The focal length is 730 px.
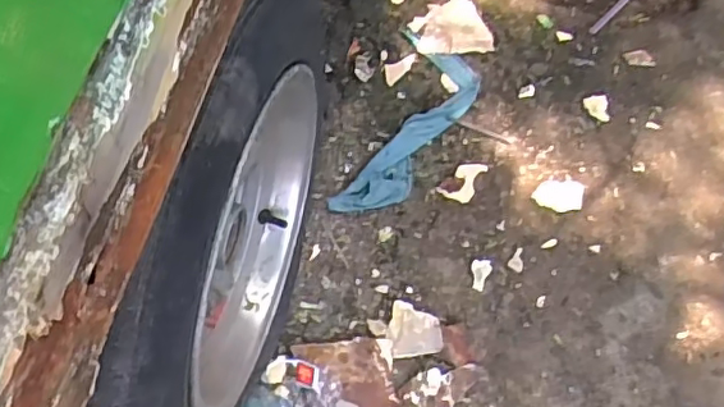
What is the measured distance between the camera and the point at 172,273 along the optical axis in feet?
1.59

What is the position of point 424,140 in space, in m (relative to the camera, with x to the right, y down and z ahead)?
(0.085, -0.087, 1.000)

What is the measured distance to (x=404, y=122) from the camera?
1.01m

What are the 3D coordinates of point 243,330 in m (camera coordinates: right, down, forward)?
(-0.133, 0.143, 0.822)

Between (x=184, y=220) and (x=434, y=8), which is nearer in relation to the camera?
(x=184, y=220)

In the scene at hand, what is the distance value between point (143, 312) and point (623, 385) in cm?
64.7

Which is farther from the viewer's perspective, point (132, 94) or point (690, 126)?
point (690, 126)

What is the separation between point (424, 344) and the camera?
0.91 metres

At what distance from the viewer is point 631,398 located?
89.5cm

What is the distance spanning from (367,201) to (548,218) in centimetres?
24.1

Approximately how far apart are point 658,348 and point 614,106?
0.34 metres

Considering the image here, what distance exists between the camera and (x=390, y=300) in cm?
93.9

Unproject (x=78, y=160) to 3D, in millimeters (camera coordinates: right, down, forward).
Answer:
(-123, -19, 318)

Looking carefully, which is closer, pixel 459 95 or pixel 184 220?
pixel 184 220

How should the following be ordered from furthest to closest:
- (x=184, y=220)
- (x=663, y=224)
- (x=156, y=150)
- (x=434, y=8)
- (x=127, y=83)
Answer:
(x=434, y=8) > (x=663, y=224) > (x=184, y=220) > (x=156, y=150) > (x=127, y=83)

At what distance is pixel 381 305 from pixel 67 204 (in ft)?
2.14

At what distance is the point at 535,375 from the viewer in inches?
35.85

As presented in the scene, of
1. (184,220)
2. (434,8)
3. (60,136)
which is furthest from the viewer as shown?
(434,8)

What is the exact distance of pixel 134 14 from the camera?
0.34 m

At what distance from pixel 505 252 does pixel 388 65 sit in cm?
31.5

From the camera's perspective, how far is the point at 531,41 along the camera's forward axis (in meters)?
1.06

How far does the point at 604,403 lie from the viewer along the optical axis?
0.89 meters

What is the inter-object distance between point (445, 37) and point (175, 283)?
67.8 centimetres
